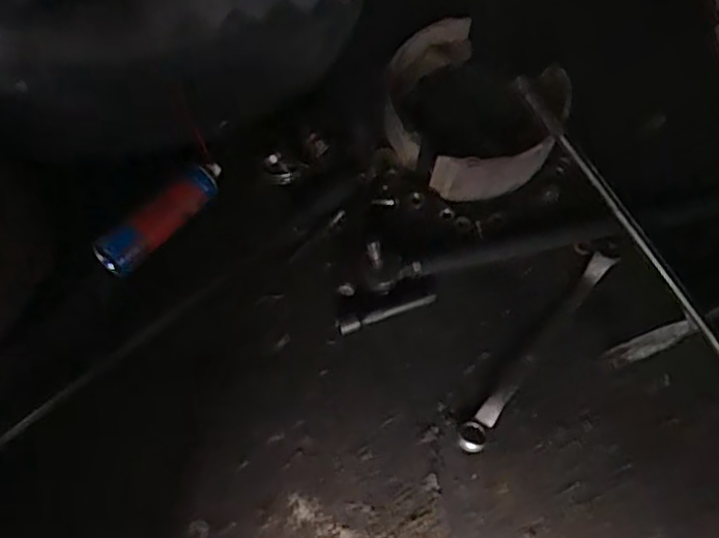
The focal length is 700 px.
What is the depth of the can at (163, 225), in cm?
82.4
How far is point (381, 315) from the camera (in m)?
0.799
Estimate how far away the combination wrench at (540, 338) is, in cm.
79.6
